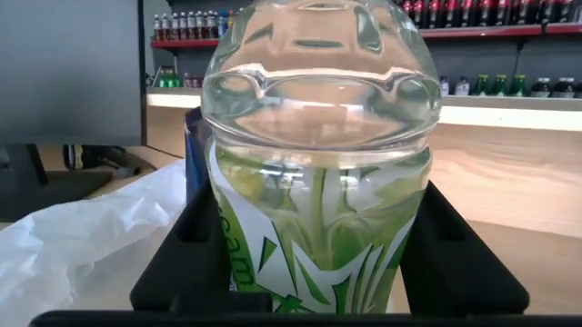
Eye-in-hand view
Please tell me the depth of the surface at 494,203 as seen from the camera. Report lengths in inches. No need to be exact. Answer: about 17 inches
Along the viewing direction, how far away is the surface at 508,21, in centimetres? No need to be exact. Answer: about 143 centimetres
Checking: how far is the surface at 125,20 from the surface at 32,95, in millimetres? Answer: about 205 millimetres
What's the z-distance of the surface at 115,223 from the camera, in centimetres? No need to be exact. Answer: about 20 centimetres
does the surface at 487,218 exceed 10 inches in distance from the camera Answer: yes
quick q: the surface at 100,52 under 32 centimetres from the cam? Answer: no
